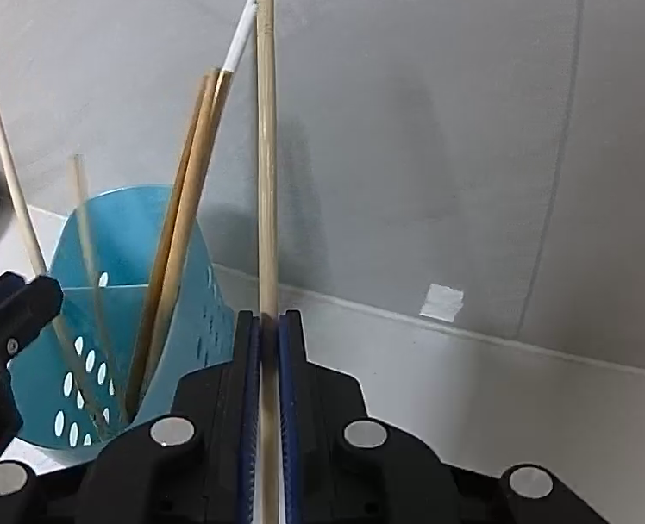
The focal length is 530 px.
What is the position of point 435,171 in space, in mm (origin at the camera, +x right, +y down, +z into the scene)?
(57, -44, 258)

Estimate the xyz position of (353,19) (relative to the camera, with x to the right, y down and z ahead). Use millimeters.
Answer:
(15, -104, 212)

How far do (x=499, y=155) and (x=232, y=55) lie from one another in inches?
5.27

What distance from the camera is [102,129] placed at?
346mm

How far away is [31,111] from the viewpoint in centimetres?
36.8

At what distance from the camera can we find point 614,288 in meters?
0.265

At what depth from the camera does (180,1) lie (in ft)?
0.778

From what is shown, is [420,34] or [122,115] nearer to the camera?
[420,34]

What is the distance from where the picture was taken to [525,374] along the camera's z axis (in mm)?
325

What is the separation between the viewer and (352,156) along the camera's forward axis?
0.273 meters

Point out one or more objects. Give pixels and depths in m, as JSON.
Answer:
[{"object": "white counter", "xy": [605, 465], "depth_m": 0.274}]

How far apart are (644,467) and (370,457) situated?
28.9cm

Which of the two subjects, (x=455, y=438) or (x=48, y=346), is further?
(x=455, y=438)

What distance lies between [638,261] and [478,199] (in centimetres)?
9.5

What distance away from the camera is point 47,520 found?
63 millimetres

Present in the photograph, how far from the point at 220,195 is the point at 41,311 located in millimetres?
187

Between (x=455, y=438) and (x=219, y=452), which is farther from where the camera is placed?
(x=455, y=438)

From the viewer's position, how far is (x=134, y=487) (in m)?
0.065
